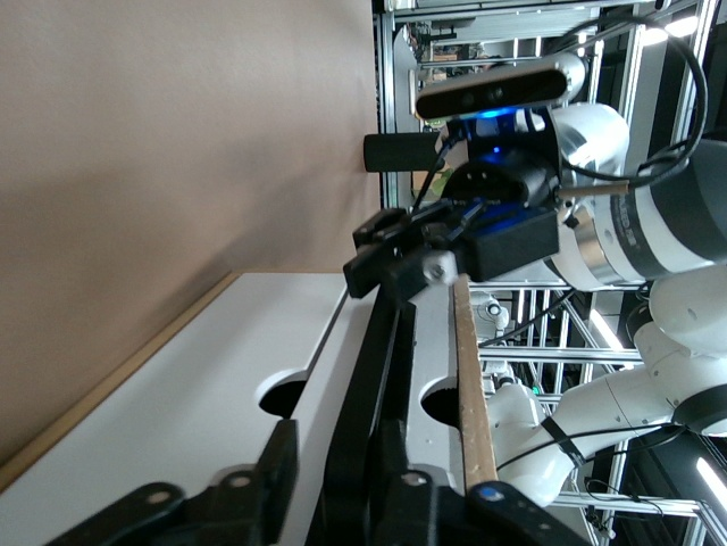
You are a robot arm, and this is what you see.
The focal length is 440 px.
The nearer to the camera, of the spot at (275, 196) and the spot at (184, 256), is the spot at (184, 256).
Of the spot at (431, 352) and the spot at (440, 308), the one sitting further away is the spot at (440, 308).
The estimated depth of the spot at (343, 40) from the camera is 34.9 in.
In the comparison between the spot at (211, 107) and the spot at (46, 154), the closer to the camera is the spot at (46, 154).
